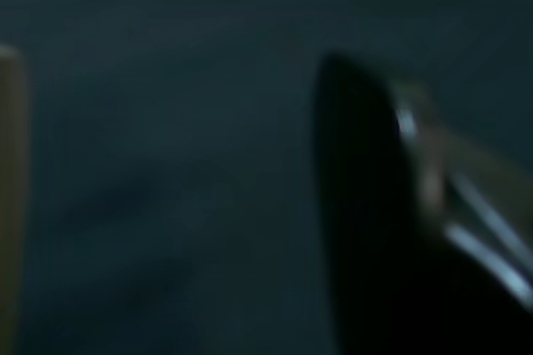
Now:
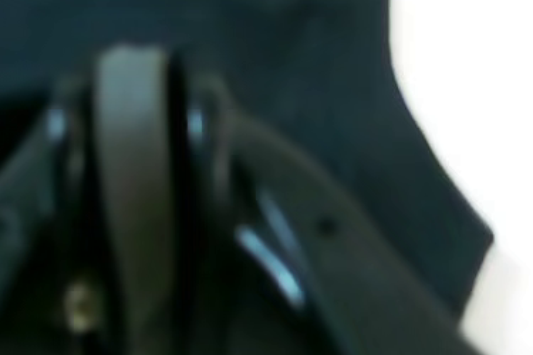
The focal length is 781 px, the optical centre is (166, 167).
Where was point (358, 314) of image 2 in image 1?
on the gripper
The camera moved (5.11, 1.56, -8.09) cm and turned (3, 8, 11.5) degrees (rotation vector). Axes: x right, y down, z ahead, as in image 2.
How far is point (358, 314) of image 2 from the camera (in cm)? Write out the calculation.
Same point in image 1: it moves with the camera, so can't triangulate
Depth ~ 6.7 cm
